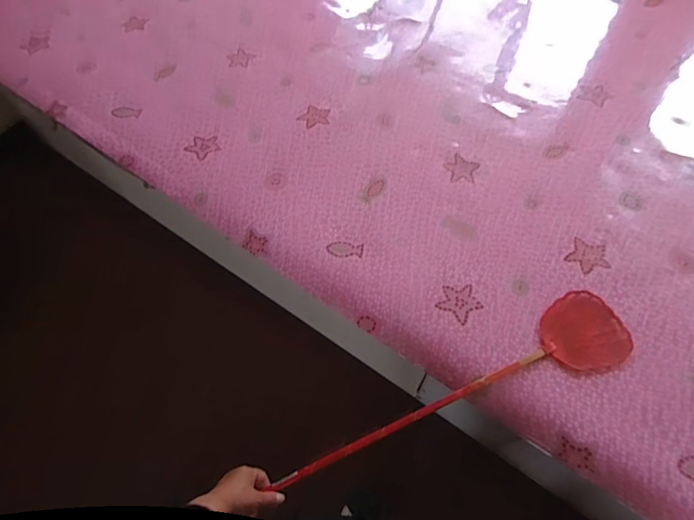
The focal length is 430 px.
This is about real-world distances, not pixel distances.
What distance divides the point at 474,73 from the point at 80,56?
1.057 meters

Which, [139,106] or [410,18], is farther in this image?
[410,18]

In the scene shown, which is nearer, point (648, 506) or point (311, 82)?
point (648, 506)

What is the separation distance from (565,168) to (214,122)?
807 mm

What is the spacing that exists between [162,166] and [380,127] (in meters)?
0.505

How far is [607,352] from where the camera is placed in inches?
28.63

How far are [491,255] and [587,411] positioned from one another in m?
0.310

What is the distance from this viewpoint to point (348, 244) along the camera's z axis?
85.1cm

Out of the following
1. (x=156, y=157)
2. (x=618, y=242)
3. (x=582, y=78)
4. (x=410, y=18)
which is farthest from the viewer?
(x=410, y=18)

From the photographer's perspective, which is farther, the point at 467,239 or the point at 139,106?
the point at 139,106

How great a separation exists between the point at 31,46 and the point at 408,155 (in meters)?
1.090

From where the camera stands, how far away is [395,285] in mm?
803

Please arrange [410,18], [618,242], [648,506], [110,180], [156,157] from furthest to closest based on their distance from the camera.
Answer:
[110,180], [410,18], [156,157], [618,242], [648,506]

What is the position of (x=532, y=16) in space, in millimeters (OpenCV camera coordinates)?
(524, -687, 1200)

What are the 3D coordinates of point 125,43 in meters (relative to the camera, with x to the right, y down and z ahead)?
(-0.615, -0.602, 1.180)

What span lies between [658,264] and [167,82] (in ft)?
3.933

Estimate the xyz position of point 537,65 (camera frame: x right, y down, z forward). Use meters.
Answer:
(0.496, -0.507, 1.110)

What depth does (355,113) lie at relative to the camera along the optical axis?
102.7 centimetres

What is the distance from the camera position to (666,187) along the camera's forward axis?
0.889m

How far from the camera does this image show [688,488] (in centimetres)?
62.7

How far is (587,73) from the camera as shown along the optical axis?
3.542ft

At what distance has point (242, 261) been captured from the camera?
1.653 m

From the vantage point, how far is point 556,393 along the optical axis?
27.57 inches
